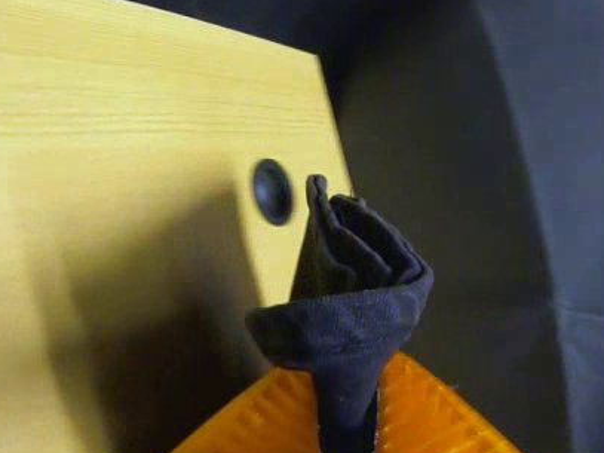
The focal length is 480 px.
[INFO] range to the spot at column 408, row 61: 0.426 meters
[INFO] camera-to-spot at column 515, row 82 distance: 0.375 meters
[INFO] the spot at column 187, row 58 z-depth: 0.309 meters
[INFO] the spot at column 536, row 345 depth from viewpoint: 0.437 meters
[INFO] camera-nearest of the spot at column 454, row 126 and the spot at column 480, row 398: The spot at column 454, row 126
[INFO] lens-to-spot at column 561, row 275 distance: 0.408 meters
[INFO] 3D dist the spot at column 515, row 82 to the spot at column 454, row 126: 0.076 meters
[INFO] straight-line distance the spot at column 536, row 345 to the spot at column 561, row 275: 0.092 meters
